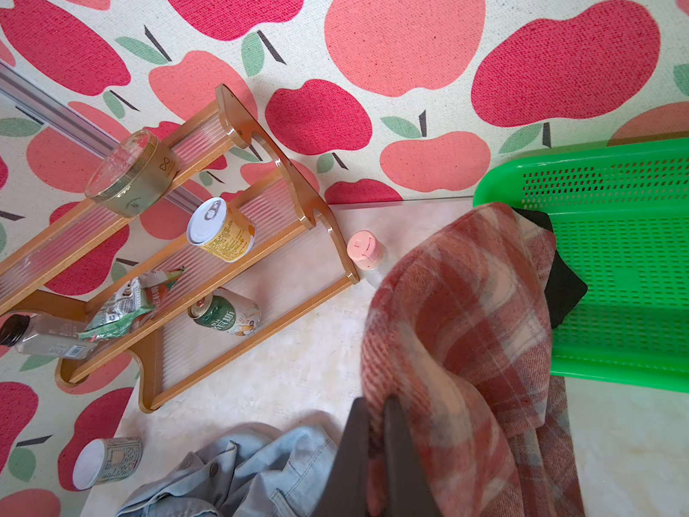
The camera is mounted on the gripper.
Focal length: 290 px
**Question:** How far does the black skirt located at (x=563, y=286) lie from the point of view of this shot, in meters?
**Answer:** 0.354 meters

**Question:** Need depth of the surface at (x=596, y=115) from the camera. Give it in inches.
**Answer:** 13.2 inches

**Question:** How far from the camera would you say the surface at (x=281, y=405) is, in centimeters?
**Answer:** 51.6 centimeters

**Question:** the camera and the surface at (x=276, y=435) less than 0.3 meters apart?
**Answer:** No

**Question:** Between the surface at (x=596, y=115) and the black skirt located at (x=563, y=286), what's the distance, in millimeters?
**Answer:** 207 millimeters

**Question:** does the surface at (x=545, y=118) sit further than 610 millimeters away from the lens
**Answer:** No

